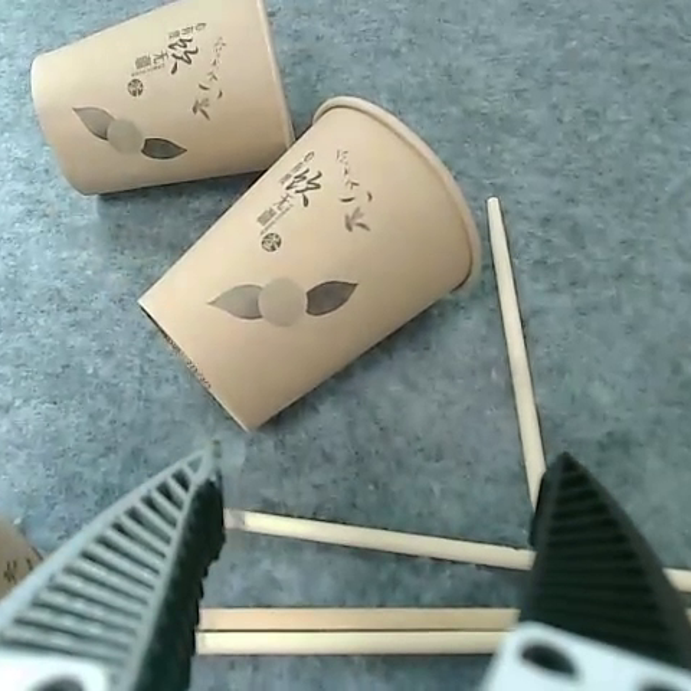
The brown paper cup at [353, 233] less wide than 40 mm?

no

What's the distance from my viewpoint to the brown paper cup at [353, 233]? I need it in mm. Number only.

174

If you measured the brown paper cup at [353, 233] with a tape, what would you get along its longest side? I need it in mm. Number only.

84

